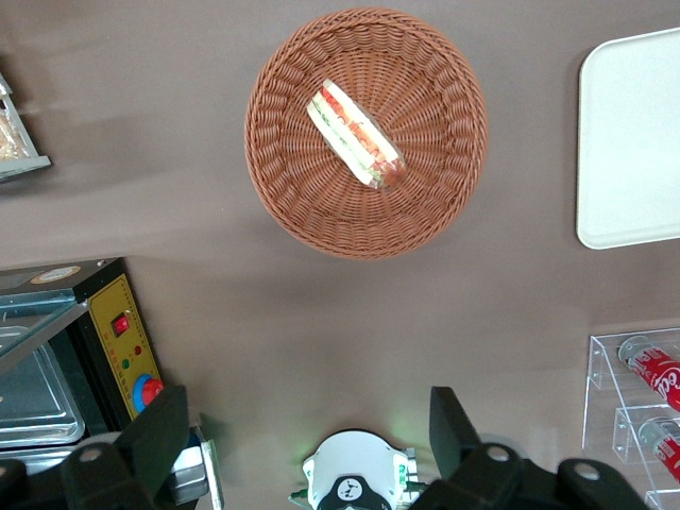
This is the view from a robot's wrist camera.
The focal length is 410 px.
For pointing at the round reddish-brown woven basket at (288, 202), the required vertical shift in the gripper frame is up.
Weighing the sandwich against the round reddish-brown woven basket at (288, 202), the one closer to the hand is the sandwich.
